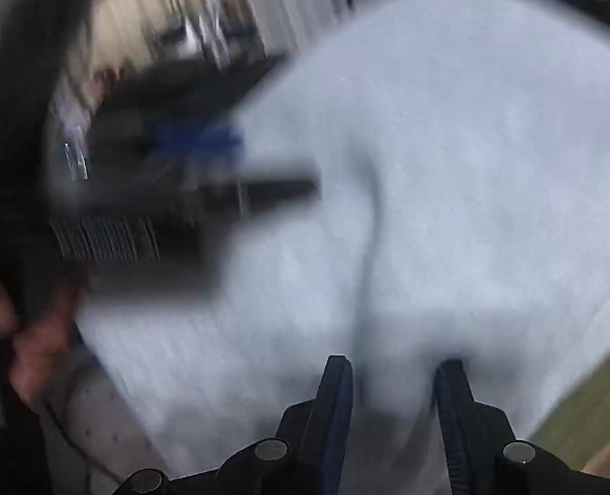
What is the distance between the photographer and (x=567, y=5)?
1276 millimetres

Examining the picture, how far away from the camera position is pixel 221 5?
3.878 metres

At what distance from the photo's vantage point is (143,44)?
12.673 feet

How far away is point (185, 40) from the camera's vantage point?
390.6 centimetres

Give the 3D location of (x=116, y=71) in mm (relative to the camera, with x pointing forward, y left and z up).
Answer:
(3891, 2082, 1831)

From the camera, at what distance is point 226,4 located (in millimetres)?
3885

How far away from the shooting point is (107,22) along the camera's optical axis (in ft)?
11.956

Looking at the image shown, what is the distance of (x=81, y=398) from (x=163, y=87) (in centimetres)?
133.2

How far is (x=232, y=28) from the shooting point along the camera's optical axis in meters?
3.614

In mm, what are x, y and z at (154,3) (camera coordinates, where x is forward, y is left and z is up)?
(3704, 1713, 2520)

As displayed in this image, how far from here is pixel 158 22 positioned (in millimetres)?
3812

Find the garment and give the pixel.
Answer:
[473, 167]
